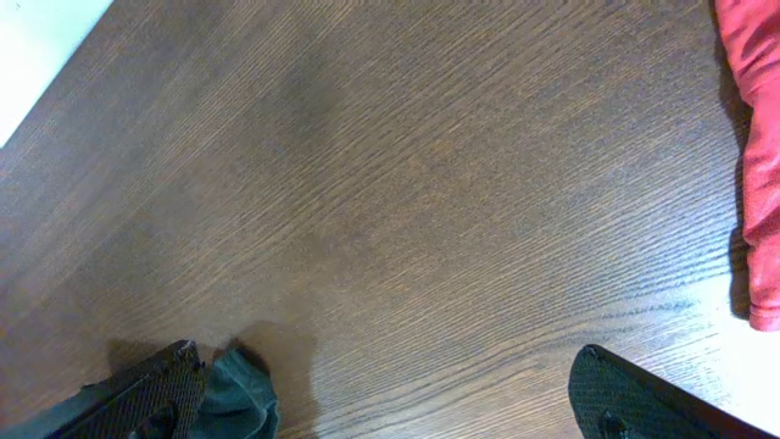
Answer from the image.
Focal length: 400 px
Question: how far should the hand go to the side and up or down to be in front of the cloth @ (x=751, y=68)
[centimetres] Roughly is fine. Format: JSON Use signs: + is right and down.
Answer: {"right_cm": 19, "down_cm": -6}

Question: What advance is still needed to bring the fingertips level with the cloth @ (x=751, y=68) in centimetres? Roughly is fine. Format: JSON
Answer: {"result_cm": 14}

